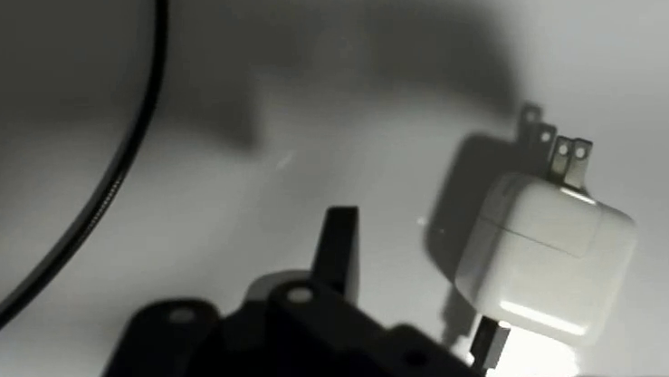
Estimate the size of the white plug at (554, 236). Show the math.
True size ~ 5.6 cm
Edge pixels: (520, 327), (581, 166)
Size in the image = sqrt((581 - 520)**2 + (327 - 166)**2) = 172 px
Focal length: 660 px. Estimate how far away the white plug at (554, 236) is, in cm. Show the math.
Distance from the camera = focal length * true size / size in the image = 660 * 5.6 / 172 = 21.5 cm
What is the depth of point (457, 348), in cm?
22.7
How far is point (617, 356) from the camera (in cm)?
24.0
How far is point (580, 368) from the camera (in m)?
0.24
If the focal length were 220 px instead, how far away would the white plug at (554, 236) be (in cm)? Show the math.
Distance from the camera = focal length * true size / size in the image = 220 * 5.6 / 172 = 7.2 cm
